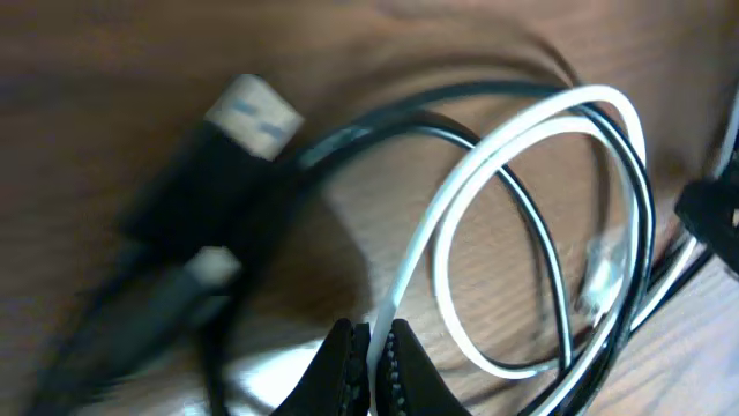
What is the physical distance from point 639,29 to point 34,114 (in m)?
0.17

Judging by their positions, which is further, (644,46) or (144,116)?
(644,46)

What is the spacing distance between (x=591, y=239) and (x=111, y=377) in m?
0.15

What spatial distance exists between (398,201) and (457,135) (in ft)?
0.08

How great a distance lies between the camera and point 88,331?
77 millimetres

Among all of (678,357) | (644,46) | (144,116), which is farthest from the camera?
(678,357)

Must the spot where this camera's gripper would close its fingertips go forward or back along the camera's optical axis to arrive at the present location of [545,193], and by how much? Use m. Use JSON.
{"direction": "forward", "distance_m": 0.029}

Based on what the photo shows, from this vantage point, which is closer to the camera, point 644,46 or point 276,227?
point 276,227

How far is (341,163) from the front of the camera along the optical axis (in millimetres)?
92

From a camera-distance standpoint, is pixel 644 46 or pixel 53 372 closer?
pixel 53 372

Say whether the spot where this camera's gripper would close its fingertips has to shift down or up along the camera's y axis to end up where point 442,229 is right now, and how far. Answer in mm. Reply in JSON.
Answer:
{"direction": "up", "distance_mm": 28}

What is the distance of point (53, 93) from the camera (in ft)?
0.22

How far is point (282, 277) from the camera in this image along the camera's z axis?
92 mm

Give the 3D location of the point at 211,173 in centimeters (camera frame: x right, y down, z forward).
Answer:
(-3.3, -0.7, 7.8)

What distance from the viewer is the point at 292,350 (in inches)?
3.83

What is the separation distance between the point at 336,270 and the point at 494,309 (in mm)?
60

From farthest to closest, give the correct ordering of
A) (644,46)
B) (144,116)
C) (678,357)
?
(678,357) → (644,46) → (144,116)

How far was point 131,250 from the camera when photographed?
3.02 inches

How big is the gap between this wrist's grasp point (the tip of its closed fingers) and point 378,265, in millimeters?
20

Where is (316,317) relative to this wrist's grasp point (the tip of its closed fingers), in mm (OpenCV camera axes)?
(-14, -5, 3)

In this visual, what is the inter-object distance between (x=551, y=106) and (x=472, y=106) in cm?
2.3

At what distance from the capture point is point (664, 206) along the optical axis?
15.7 centimetres

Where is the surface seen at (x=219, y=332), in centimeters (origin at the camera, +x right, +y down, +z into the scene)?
(-3.6, 2.9, 8.8)

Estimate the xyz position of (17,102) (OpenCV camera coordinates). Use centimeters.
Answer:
(-6.2, -1.9, 6.5)

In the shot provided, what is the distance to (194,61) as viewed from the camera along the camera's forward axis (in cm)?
7.5

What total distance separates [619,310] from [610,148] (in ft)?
0.21

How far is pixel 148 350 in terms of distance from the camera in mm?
82
